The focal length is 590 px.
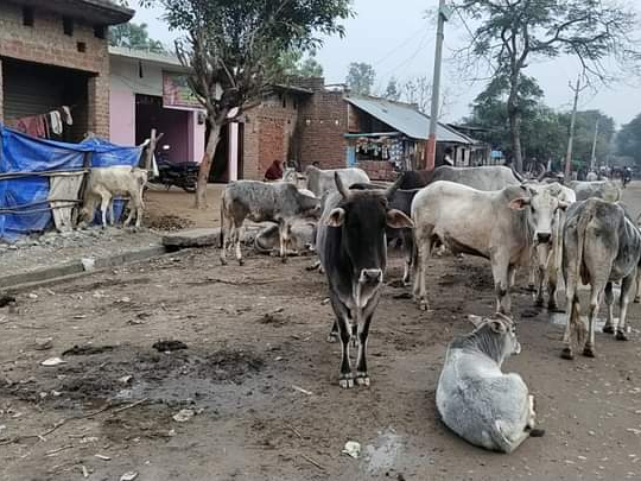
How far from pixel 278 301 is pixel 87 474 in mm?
4296

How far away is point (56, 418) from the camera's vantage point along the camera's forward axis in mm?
4176

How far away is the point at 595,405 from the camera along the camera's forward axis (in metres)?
4.47

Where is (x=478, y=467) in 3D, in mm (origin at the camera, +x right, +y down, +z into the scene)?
(968, 1385, 3559)

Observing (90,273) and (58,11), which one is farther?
(58,11)

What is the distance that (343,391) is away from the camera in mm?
4688

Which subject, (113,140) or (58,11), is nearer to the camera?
(58,11)

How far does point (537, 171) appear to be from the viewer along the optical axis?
34199 mm

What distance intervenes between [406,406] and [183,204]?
12814mm

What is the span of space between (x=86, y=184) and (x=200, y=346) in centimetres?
706

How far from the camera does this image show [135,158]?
1298cm

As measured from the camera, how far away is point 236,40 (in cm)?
1603

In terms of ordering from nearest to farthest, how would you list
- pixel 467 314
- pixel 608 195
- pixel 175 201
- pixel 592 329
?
pixel 592 329, pixel 467 314, pixel 608 195, pixel 175 201

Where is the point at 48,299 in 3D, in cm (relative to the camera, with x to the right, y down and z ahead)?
(-352, 77, 781)

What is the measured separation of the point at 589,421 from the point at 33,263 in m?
8.15

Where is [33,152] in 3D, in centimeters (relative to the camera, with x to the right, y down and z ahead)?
(-497, -153, 1050)

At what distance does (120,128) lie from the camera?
1810 centimetres

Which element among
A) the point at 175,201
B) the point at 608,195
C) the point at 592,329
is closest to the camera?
the point at 592,329

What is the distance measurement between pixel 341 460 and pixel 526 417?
1.23m

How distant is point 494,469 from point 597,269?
2.73m

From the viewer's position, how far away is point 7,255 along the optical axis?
9.41 metres

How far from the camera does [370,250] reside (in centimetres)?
446

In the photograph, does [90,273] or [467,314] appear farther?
[90,273]
